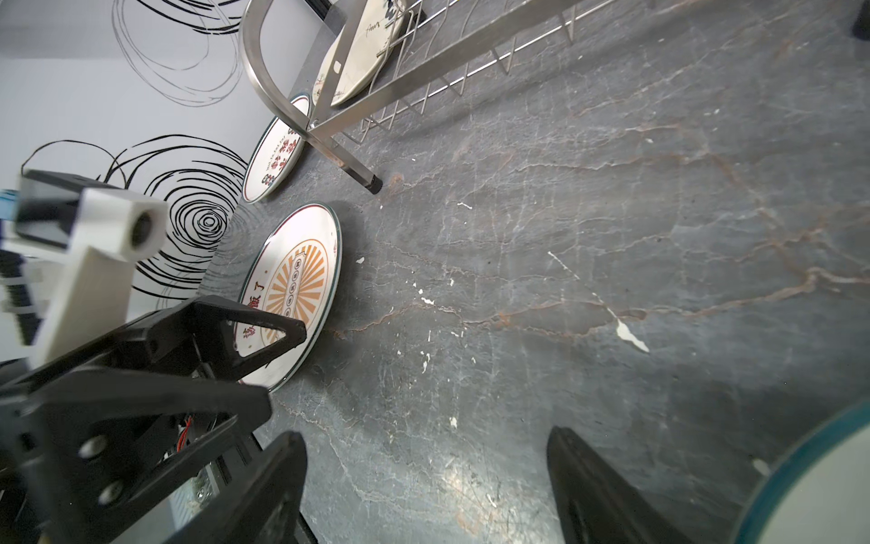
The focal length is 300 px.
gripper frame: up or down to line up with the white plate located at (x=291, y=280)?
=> In the gripper's own frame, the vertical direction toward the white plate located at (x=291, y=280) is down.
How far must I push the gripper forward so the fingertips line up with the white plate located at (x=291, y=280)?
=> The remaining forward travel before the fingers are even with the white plate located at (x=291, y=280) is 24.4 cm.
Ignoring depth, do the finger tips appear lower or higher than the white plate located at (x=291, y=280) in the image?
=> The finger tips are lower in the image.
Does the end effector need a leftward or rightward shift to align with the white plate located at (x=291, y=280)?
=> The white plate located at (x=291, y=280) is positioned to the gripper's left.
